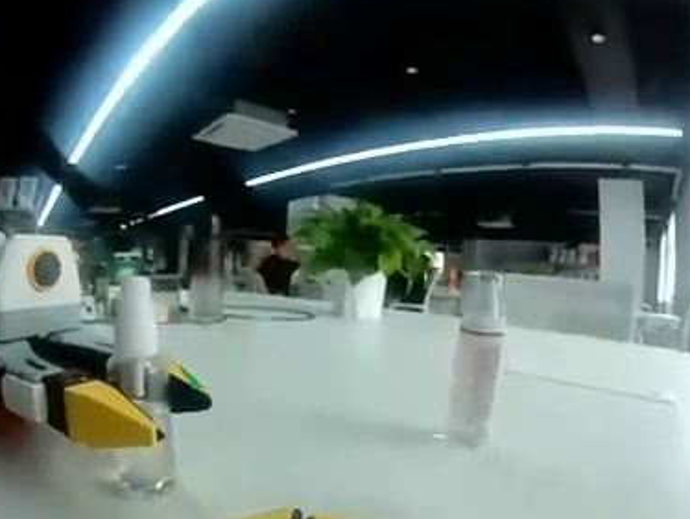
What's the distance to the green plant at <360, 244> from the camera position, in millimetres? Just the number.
977
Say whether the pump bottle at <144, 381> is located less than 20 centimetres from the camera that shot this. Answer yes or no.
yes
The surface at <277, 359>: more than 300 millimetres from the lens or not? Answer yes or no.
yes
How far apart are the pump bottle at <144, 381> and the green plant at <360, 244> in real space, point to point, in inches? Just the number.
32.7
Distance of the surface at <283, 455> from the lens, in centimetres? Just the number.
22.3
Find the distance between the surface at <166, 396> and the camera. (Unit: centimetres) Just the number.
17.3
